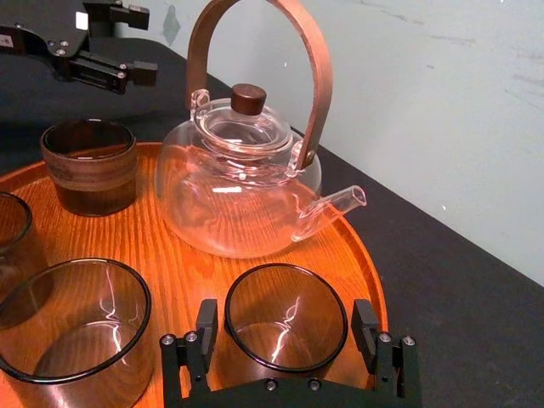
What is the depth value of the point at 238,263 (centimetres)? Answer in JSON.
Answer: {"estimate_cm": 27.5}
Tell me the distance from the viewpoint to the point at 25,312. Answer in centimetres. Answer in JSON.
Answer: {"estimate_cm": 16.6}
what depth is the point at 511,142 at
Answer in centimetres. Answer in JSON.
Answer: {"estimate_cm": 31.9}
